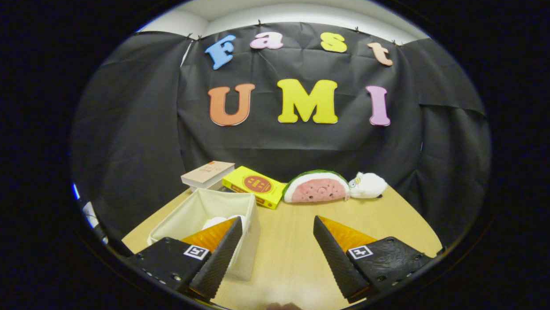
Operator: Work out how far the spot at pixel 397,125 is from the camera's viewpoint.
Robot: It's roughly 65.7 cm from the lens.
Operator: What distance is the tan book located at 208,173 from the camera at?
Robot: It's roughly 61.3 cm from the lens.
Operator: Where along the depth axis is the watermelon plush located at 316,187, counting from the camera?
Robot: Roughly 53.3 cm.
